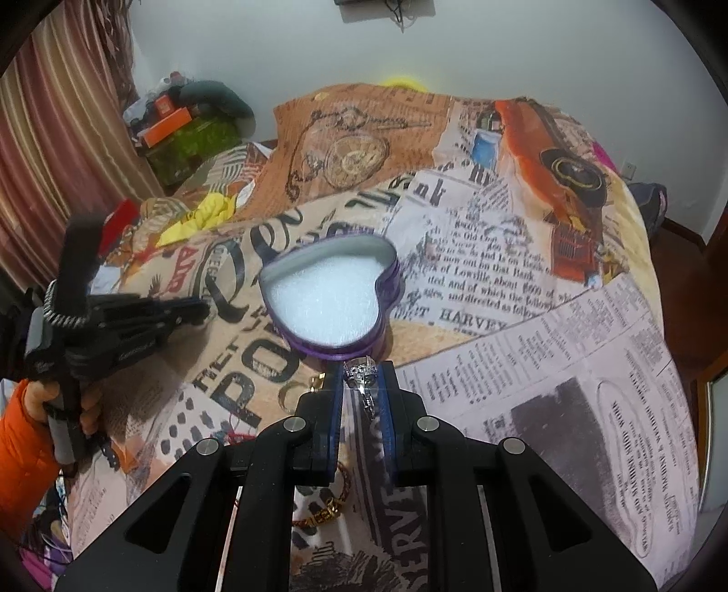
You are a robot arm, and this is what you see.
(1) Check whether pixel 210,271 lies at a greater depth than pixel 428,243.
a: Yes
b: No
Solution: a
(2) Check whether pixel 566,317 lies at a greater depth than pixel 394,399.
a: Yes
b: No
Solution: a
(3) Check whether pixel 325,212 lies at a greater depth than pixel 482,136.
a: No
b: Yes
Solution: a
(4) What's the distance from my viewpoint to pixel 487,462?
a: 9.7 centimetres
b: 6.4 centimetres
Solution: b
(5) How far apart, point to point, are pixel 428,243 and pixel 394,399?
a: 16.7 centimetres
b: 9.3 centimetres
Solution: a
